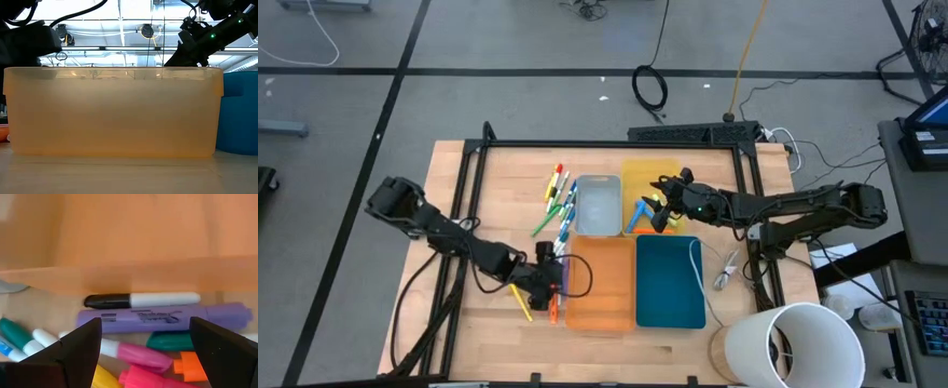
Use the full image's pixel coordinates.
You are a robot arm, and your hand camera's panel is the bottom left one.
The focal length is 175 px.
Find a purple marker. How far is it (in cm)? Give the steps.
Pixel: (165, 317)
Edges: (76, 319), (252, 317)
Apparent size = √((252 − 76)² + (319 − 317)²) = 176 px
Physical size ≈ 12.5 cm
Depth = focal length × physical size / apparent size = 175 × 12.5 / 176 = 12.4 cm
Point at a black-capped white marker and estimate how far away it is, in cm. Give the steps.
Pixel: (140, 301)
Edges: (84, 302), (200, 298)
Apparent size = √((200 − 84)² + (302 − 298)²) = 116 px
Physical size ≈ 8.9 cm
Depth = focal length × physical size / apparent size = 175 × 8.9 / 116 = 13.4 cm
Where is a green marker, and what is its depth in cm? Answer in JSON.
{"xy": [17, 333], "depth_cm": 14.6}
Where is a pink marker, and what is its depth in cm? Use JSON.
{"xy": [135, 353], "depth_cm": 11.9}
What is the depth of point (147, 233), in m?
0.155
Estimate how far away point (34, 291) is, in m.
0.160
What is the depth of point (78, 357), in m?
0.070
